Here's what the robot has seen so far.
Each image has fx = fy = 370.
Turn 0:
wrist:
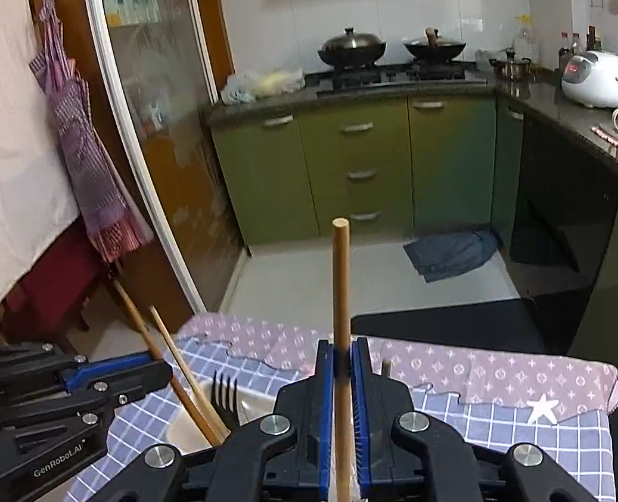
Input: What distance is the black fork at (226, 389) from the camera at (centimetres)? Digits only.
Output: 24
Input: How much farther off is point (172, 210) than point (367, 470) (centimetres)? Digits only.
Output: 122
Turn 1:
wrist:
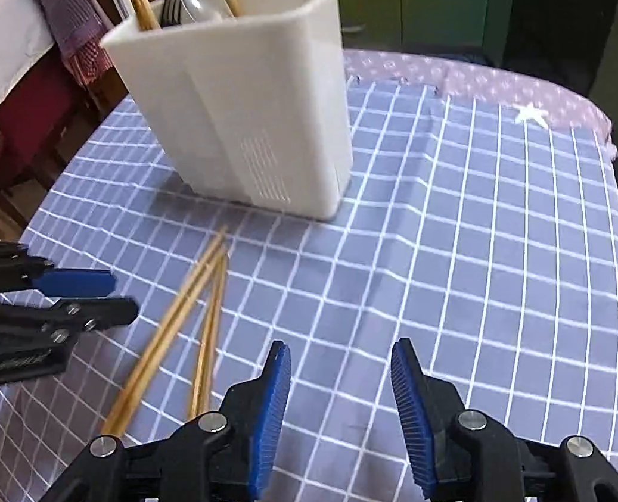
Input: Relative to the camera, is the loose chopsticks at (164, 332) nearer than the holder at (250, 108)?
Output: No
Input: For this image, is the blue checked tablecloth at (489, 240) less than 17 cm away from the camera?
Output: No
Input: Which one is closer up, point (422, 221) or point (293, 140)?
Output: point (293, 140)
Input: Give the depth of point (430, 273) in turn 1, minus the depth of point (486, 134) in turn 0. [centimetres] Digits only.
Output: -119
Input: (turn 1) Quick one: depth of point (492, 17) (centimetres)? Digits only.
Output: 122
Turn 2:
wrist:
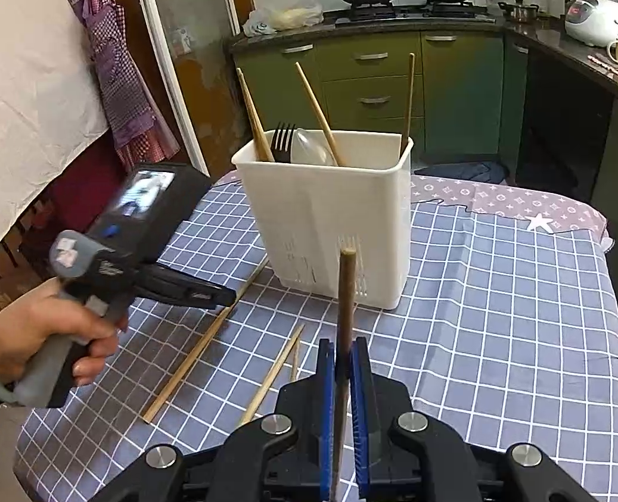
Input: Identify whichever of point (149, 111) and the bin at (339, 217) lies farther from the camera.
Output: point (149, 111)
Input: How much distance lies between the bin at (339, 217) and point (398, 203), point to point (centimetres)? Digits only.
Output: 5
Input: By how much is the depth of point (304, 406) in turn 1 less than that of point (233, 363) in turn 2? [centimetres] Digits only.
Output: 13
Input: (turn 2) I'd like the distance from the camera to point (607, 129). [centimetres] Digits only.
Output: 69
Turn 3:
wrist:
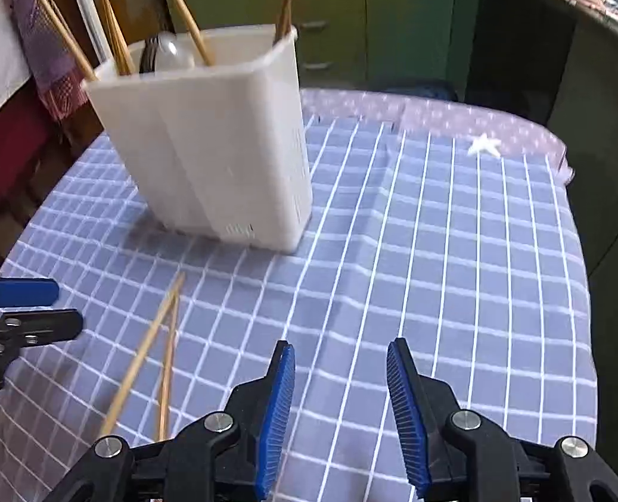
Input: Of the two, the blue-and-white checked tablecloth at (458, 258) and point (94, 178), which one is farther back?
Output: point (94, 178)
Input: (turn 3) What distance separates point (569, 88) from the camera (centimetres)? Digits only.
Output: 66
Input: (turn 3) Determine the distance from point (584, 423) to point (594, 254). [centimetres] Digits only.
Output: 70
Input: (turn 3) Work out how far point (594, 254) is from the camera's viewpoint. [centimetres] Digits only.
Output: 67
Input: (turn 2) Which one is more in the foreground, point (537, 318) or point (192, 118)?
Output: point (537, 318)
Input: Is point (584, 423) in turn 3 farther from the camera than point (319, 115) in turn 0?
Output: No
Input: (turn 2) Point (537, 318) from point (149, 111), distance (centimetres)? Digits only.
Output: 132
